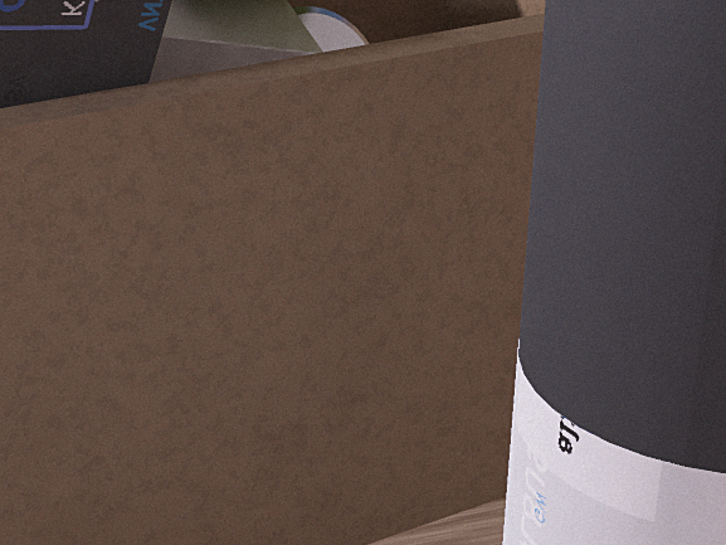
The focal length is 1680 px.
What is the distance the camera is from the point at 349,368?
0.53m

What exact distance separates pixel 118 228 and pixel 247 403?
0.08m

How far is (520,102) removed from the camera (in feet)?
1.71

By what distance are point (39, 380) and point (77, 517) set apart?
1.95 inches

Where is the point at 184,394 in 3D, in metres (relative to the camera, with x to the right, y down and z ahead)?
(-0.053, 0.036, 0.495)

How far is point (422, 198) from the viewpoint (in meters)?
0.51

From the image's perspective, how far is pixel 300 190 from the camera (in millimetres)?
488

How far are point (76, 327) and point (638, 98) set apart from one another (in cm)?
21.5

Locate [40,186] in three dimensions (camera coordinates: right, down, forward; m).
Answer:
(-0.085, -0.022, 0.442)

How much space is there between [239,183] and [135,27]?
0.182 ft

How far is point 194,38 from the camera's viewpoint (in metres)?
0.52

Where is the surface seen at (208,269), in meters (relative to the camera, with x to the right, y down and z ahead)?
(-0.044, -0.001, 0.482)

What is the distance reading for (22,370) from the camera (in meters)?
0.46

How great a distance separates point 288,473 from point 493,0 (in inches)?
12.40

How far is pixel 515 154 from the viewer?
20.77 inches

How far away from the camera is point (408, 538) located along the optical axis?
22.25 inches

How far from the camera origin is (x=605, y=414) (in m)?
0.33
